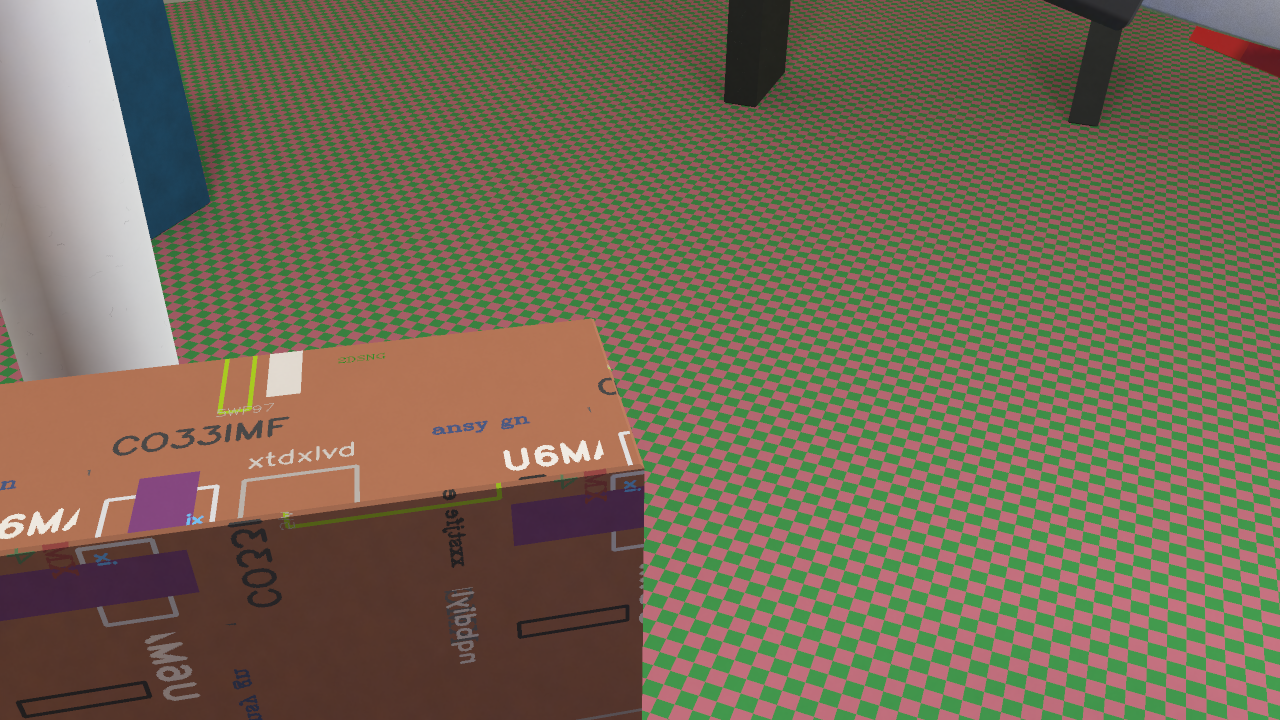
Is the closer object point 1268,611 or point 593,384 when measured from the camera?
point 593,384

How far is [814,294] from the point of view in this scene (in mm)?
2024

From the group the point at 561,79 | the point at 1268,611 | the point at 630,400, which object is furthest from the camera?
the point at 561,79

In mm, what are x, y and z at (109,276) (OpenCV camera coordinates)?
(-144, -23, 305)

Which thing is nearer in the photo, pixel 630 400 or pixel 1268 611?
pixel 1268 611

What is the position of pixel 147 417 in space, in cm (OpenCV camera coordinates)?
(-11.3, 1.3, 25.9)

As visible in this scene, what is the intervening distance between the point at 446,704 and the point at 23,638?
0.095 m

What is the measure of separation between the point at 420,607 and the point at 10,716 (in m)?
0.092

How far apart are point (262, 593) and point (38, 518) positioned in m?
0.047

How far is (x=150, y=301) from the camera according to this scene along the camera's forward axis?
0.321 metres

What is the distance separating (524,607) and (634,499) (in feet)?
0.127

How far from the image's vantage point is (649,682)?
1.307 m

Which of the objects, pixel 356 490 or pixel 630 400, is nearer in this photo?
pixel 356 490

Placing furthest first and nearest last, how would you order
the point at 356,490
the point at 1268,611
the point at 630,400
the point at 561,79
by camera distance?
the point at 561,79 → the point at 630,400 → the point at 1268,611 → the point at 356,490

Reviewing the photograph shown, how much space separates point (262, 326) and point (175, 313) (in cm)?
16.7

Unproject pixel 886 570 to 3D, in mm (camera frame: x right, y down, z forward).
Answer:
(319, 273, 1458)

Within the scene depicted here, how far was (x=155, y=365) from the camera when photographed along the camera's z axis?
1.080 ft

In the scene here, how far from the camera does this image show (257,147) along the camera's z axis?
253.6 centimetres

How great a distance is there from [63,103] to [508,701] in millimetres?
185

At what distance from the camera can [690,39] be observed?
315.3 centimetres

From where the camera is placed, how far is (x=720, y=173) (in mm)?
2437

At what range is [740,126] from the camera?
264.9 cm

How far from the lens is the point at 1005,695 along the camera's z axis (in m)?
1.294
